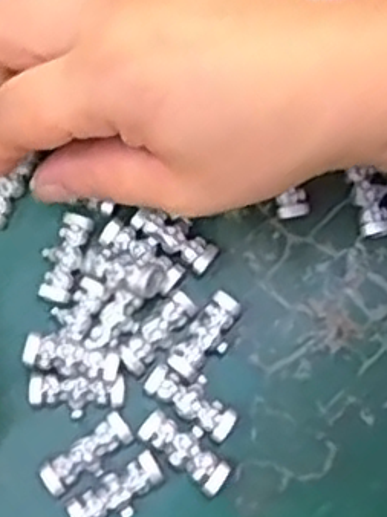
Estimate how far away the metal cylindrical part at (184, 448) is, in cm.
27.9
